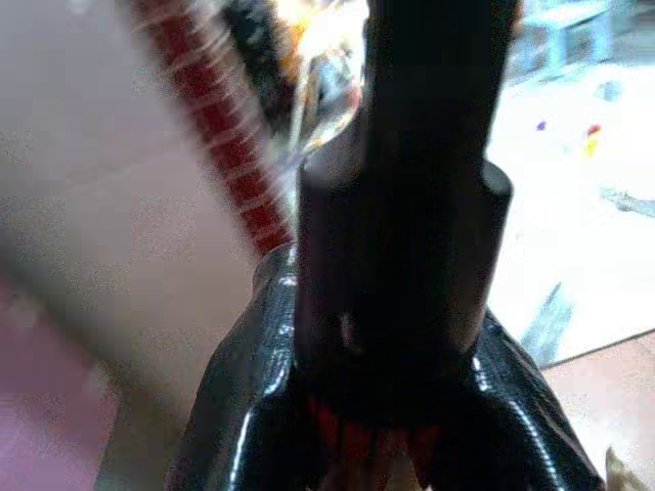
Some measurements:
Question: Of the spot at pixel (192, 127) and the spot at pixel (625, 328), which lies nearer to the camera?
Answer: The spot at pixel (192, 127).

Question: how far between the spot at pixel (90, 60) and the spot at pixel (89, 188)
No need to be exact.
Answer: 17 cm.

Question: Can you estimate how far the spot at pixel (121, 174) is from the spot at pixel (357, 183)? No need to be exact.
Answer: 59 cm.

Question: Between the spot at pixel (625, 328) and the spot at pixel (192, 127), how far is it? No need to be exact.
Answer: 98 cm.

Question: Which is closest to the camera between the spot at pixel (90, 60) and the spot at pixel (616, 330)?
Answer: The spot at pixel (90, 60).

Question: When you look at this photo, can you tell me which of the two, the spot at pixel (121, 174) or the spot at pixel (357, 183), is positioned farther away from the camera that took it?
Answer: The spot at pixel (121, 174).

Question: Quick one: depth of the spot at pixel (89, 188)? No need to be exact.
Answer: 57 cm.

